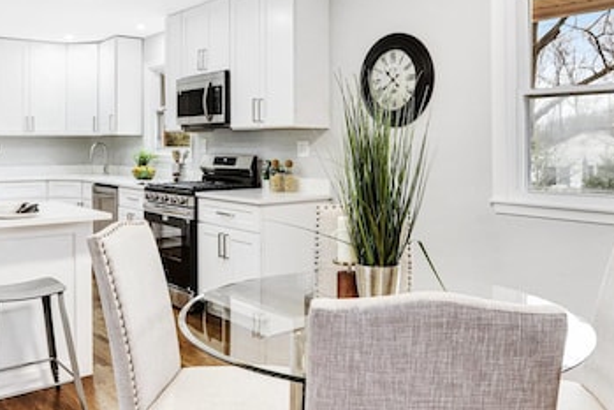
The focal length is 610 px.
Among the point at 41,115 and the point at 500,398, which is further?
the point at 41,115

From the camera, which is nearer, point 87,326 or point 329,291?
point 329,291

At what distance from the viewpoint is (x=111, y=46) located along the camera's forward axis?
6.04 m

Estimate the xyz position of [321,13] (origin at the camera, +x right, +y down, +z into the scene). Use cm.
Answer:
(9, -132, 408)

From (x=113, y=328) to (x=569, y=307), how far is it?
7.27 feet

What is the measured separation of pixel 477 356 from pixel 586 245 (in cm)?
213

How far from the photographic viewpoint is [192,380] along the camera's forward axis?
1.97 metres

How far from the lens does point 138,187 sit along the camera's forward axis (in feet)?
17.1

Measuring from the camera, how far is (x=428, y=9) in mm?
3511

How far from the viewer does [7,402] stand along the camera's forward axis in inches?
114

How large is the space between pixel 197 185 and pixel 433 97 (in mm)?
2045

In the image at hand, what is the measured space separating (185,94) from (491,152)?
2.61 metres

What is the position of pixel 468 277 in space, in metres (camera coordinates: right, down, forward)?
(0.87, 0.38, 3.45)

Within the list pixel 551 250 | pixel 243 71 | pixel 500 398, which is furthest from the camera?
pixel 243 71

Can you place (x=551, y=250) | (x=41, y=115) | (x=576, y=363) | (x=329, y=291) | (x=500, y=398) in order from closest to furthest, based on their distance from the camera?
1. (x=500, y=398)
2. (x=576, y=363)
3. (x=329, y=291)
4. (x=551, y=250)
5. (x=41, y=115)

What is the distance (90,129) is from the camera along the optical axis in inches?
251

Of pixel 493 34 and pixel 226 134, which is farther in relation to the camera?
pixel 226 134

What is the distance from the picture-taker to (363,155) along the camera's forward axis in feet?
5.30

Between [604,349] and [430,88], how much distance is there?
75.8 inches

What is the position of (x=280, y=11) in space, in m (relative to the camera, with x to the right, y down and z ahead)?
(-0.18, -1.32, 4.02)

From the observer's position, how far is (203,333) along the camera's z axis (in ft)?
5.78

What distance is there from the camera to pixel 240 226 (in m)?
4.05

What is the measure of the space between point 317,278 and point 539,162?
154cm
